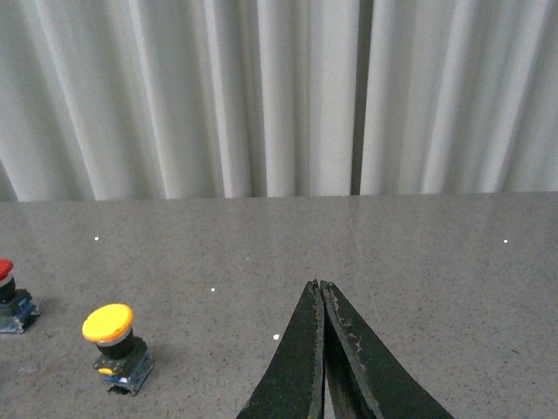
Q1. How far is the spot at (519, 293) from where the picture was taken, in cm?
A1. Somewhere near 40.9 centimeters.

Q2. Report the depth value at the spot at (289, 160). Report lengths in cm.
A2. 65.1 centimeters from the camera.

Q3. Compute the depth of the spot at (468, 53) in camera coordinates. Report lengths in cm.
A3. It's roughly 55.0 centimeters from the lens.

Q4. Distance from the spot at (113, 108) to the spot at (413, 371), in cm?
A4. About 62.2 centimeters, straight-line.

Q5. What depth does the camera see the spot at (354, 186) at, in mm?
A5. Around 684 millimeters.

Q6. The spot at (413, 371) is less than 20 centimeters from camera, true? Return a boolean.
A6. false

